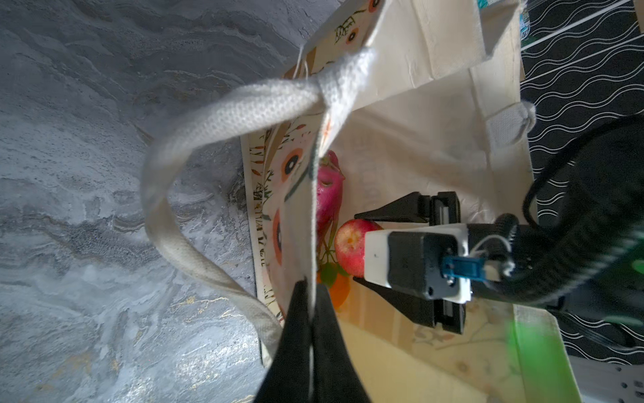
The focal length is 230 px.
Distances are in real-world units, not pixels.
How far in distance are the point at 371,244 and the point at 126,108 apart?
305mm

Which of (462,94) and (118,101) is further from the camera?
(118,101)

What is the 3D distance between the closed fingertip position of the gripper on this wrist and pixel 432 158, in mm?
228

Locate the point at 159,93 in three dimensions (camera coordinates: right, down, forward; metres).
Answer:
(-0.198, -0.114, 0.283)

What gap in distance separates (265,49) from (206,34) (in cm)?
9.0

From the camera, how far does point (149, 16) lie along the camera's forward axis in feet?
0.969

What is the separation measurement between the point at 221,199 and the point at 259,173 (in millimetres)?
62

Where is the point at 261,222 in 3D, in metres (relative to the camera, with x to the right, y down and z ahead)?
(-0.081, 0.042, 0.326)

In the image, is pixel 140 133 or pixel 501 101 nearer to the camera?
pixel 501 101

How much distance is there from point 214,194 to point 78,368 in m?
0.195

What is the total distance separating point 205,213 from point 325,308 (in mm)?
254

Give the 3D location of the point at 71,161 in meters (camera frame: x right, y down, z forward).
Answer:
(-0.250, -0.028, 0.228)

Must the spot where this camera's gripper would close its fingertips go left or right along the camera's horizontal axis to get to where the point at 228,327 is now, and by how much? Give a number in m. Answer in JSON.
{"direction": "left", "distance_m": 0.109}

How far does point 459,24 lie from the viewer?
0.124 m

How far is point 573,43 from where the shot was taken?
562 mm

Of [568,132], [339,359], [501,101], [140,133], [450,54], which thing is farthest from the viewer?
[568,132]

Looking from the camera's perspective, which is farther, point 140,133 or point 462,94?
point 140,133

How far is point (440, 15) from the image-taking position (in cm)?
12.4

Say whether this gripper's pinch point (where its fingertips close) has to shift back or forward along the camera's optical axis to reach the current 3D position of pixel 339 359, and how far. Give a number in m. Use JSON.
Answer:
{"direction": "back", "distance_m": 0.030}

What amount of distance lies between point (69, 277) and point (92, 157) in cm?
11.2

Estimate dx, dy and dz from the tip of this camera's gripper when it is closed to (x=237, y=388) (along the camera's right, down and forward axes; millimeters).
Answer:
(-97, 177, 183)

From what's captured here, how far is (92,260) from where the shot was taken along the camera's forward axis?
0.737 ft

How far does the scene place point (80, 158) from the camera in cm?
23.2

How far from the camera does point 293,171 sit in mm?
111

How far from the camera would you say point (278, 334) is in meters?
0.147

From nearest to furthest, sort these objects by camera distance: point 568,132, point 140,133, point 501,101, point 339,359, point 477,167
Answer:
point 339,359 < point 501,101 < point 477,167 < point 140,133 < point 568,132

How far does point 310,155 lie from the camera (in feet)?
0.259
